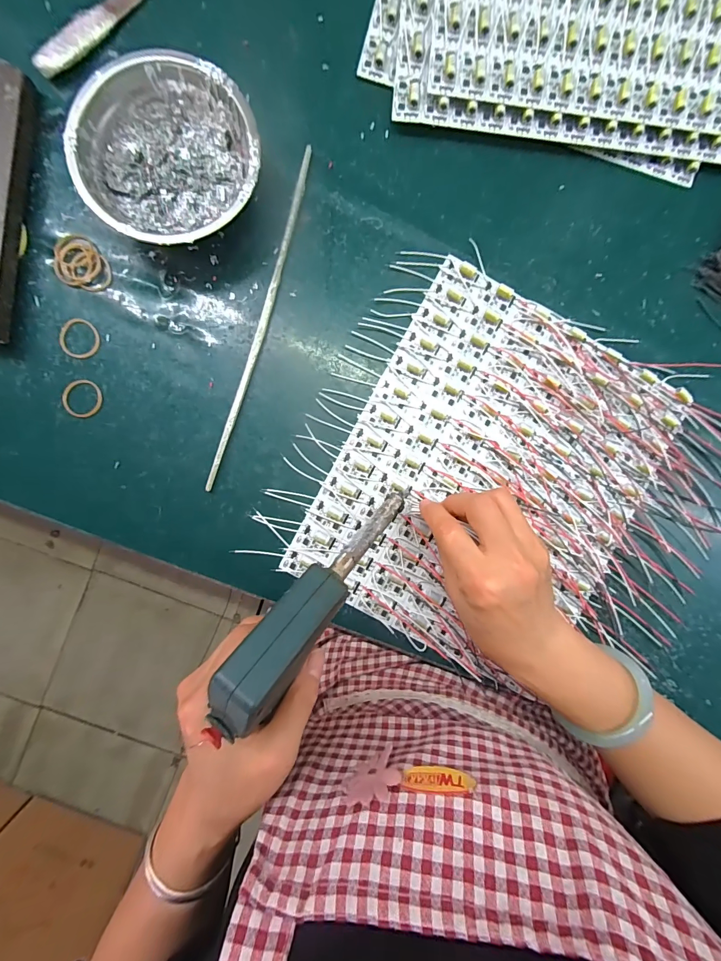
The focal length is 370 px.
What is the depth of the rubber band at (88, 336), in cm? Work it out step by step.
Edge pixels: (58, 339), (101, 339)
Physical size: about 3.4 cm
Apparent size = 101 - 58 = 43 px
Distance = focal length * physical size / apparent size = 370 * 3.4 / 43 = 29.3 cm
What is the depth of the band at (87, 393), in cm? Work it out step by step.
Edge pixels: (60, 399), (103, 399)
Physical size: about 3.4 cm
Apparent size = 103 - 60 = 43 px
Distance = focal length * physical size / apparent size = 370 * 3.4 / 43 = 29.3 cm
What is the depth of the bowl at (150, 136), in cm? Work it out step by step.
Edge pixels: (63, 148), (261, 148)
Physical size: about 14.5 cm
Apparent size = 261 - 63 = 198 px
Distance = focal length * physical size / apparent size = 370 * 14.5 / 198 = 27.1 cm
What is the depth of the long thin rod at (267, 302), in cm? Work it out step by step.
Edge pixels: (310, 156), (212, 489)
Physical size: about 27.5 cm
Apparent size = sqrt((310 - 212)^2 + (489 - 156)^2) = 347 px
Distance = focal length * physical size / apparent size = 370 * 27.5 / 347 = 29.3 cm
